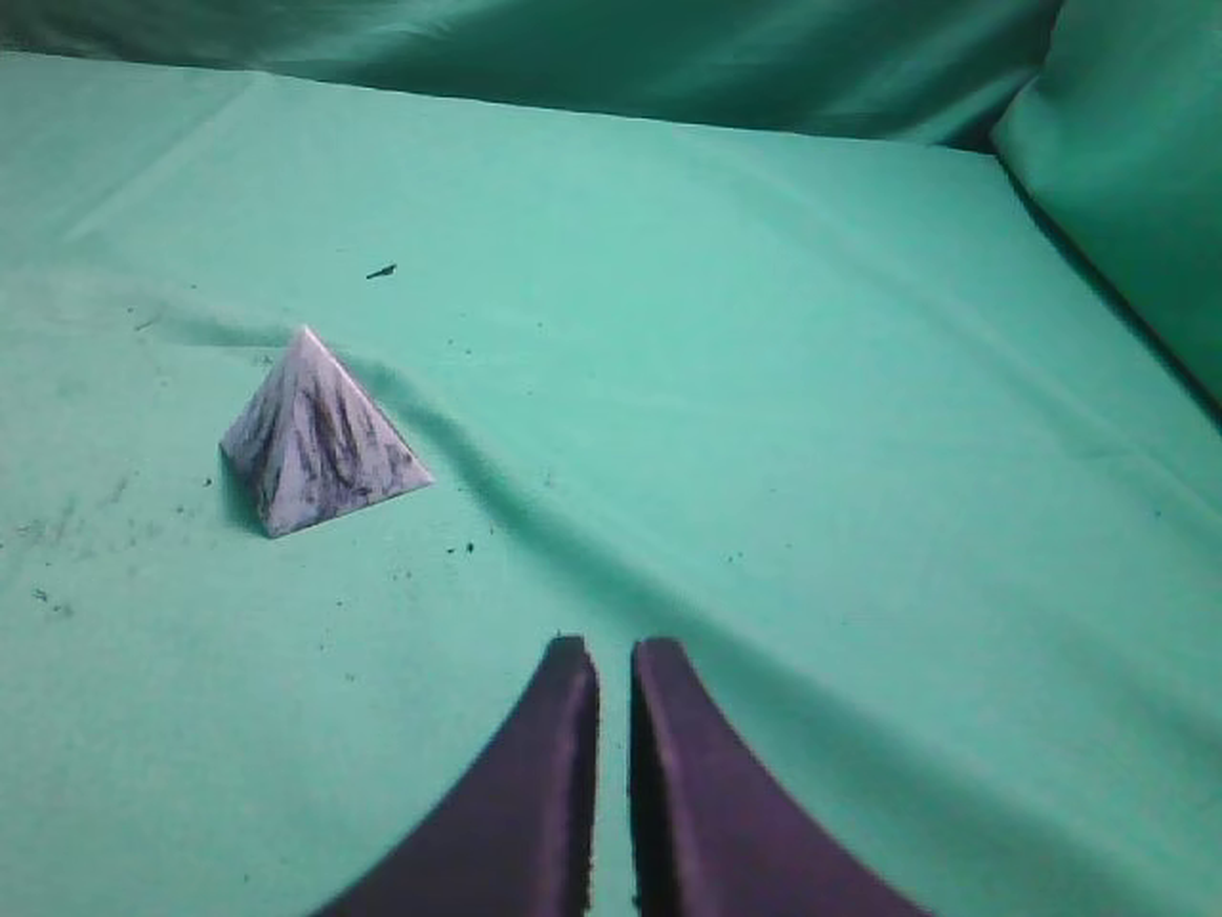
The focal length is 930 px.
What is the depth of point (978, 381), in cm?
39.9
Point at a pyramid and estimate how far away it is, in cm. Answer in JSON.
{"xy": [316, 436], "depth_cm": 31.8}
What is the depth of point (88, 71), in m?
0.65
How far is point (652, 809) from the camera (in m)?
0.10
